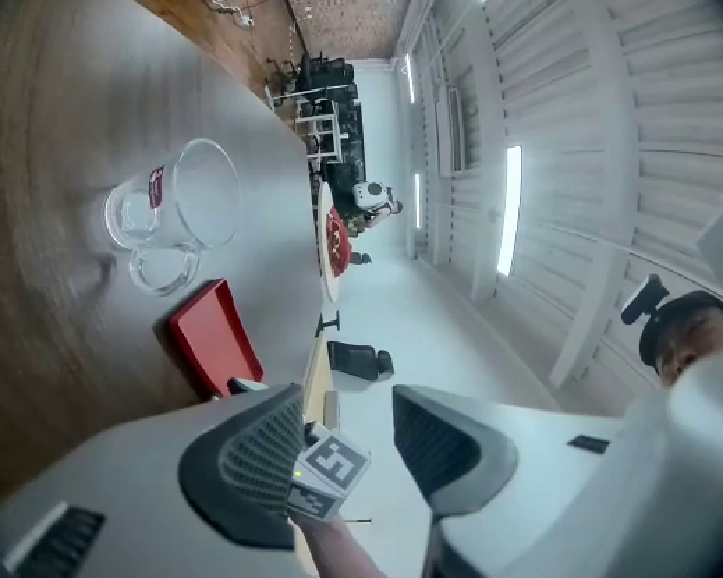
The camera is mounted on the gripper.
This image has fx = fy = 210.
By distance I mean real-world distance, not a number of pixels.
pixel (449, 371)–pixel (438, 120) distance ... 4.5 m
excess range of pixel (449, 371) relative to pixel (353, 433) ... 0.6 m
camera depth of pixel (319, 109) ... 3.9 m
